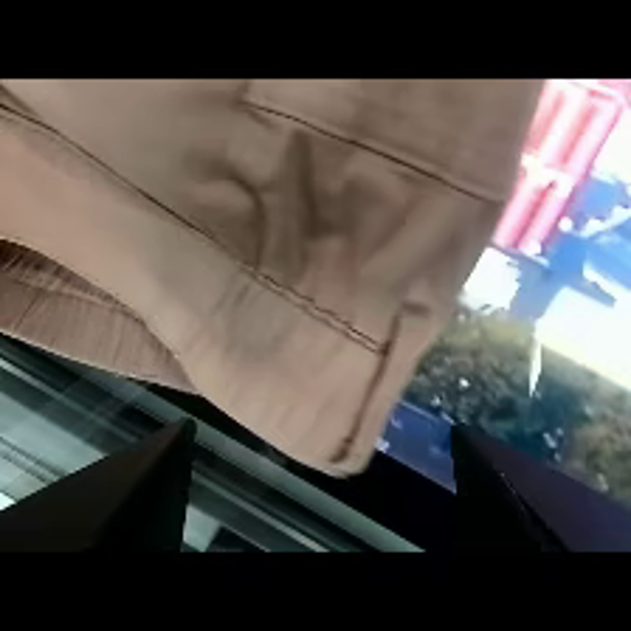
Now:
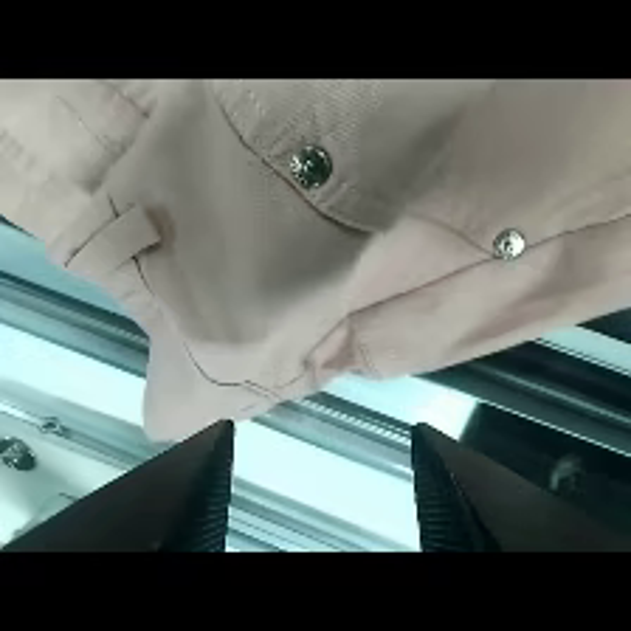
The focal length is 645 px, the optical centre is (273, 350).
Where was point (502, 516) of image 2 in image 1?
on the gripper
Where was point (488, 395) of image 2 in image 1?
[232, 523]
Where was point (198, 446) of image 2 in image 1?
on the gripper
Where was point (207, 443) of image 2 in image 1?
on the gripper
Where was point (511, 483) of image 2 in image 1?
on the gripper
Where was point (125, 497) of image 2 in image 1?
on the gripper
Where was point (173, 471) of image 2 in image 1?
on the gripper
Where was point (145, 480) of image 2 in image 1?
on the gripper
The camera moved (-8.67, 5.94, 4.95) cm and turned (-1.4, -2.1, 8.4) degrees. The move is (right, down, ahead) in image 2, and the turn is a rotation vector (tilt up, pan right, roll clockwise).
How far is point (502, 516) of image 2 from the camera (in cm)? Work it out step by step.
Match in image 1: it moves with the camera, so can't triangulate
Depth ≈ 11.9 cm
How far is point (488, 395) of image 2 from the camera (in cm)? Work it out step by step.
Match in image 1: (232, 523)
Lens distortion: small
With the camera's turn undone = (232, 523) rotated by (1.4, 2.1, -8.4) degrees = (280, 508)
Disparity in x = 280 − 488 = -208 px
Pixels from centre = 280 − 273 = 7 px
Depth = (focal length × move right − pixels from centre × move ahead) ÷ disparity = (645 × (-8.67) − 7 × 4.95) ÷ (-208) = (-5592.15 − 34.65) ÷ (-208) = -5626.8 ÷ (-208) = 27.1 cm
